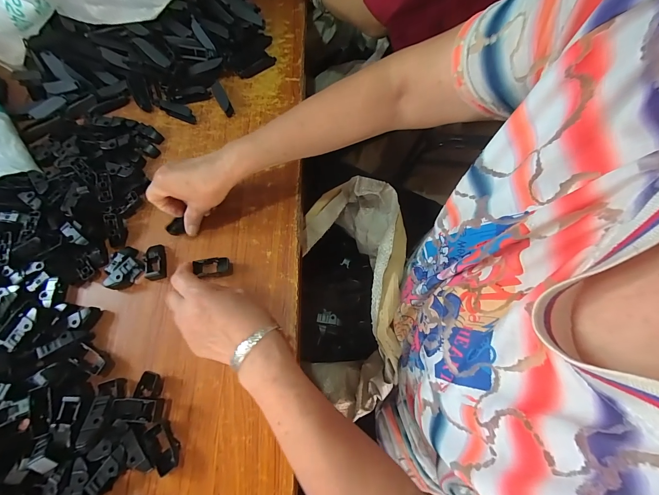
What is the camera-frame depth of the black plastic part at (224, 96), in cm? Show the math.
Opposite edges: (213, 83), (233, 115)
Physical size parallel to the image plane ~ 6.5 cm
Size in the image = sqrt((233 - 213)**2 + (115 - 83)**2) = 38 px
Focal length ~ 290 px
Depth = focal length * physical size / size in the image = 290 * 6.5 / 38 = 49.6 cm
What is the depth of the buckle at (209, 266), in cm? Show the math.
Opposite edges: (192, 268), (232, 266)
Physical size parallel to the image plane ~ 5.4 cm
Size in the image = sqrt((232 - 192)**2 + (268 - 266)**2) = 40 px
Depth = focal length * physical size / size in the image = 290 * 5.4 / 40 = 39.1 cm
